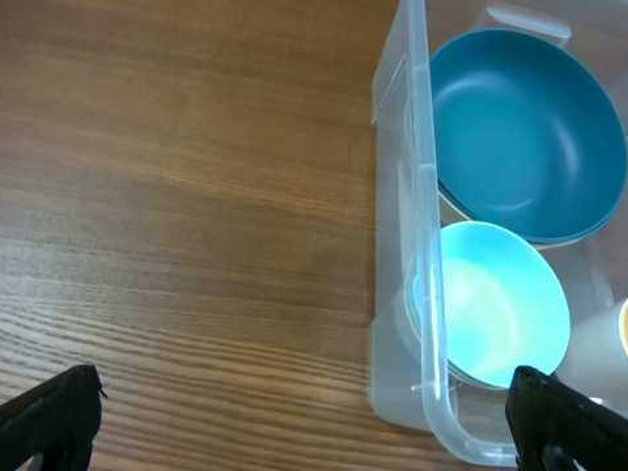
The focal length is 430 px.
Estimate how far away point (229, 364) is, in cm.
30.9
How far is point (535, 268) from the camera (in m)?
0.324
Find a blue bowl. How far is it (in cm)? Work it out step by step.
Location: (529, 131)
Endpoints: (523, 34), (537, 243)
Apparent size = sqrt((537 - 523)^2 + (243 - 34)^2) = 209 px
Real size: about 19.3 cm
Distance from the camera = focal length * real size / apparent size = 430 * 19.3 / 209 = 39.7 cm
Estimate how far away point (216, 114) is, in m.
0.397
